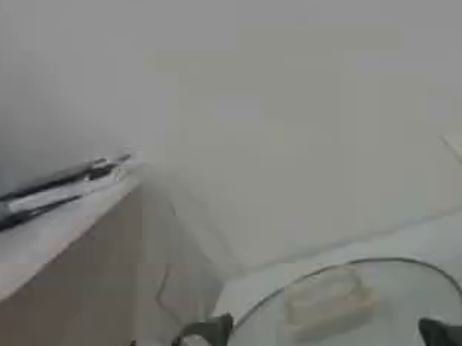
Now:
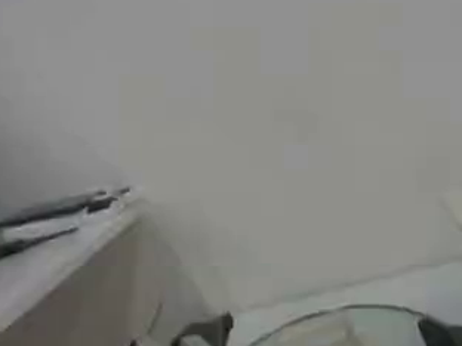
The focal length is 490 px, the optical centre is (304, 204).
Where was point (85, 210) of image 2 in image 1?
[86, 178]
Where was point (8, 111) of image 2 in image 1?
[3, 83]
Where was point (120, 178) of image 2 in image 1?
[121, 145]
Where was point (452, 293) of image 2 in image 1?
[456, 242]
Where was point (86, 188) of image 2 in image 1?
[87, 157]
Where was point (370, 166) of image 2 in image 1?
[370, 120]
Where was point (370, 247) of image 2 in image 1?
[373, 202]
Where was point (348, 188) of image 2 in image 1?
[349, 144]
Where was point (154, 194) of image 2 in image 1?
[155, 160]
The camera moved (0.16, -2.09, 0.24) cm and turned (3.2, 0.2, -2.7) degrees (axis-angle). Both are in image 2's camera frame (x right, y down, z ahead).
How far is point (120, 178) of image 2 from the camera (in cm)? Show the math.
Same point in image 1: (121, 145)
Lens distortion: small
With the camera's turn undone = (121, 145) rotated by (-3.2, -0.2, 2.7) degrees = (122, 164)
Shift in y = 164 - 178 = -14 px
Pixels from centre = 164 - 204 = -40 px
Depth = (focal length * move down - pixels from centre * move ahead) / shift = (490 * (-2.09) - (-40) * 0.24) / (-14) = (-1024.1 - (-9.6)) / (-14) = -1014.5 / (-14) = 72.5 cm
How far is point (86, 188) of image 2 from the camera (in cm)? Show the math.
Same point in image 1: (87, 157)
Lens distortion: small
With the camera's turn undone = (87, 157) rotated by (-3.2, -0.2, 2.7) degrees = (88, 174)
Shift in y = 174 - 188 = -14 px
Pixels from centre = 174 - 204 = -30 px
Depth = (focal length * move down - pixels from centre * move ahead) / shift = (490 * (-2.09) - (-30) * 0.24) / (-14) = (-1024.1 - (-7.2)) / (-14) = -1016.9 / (-14) = 72.6 cm
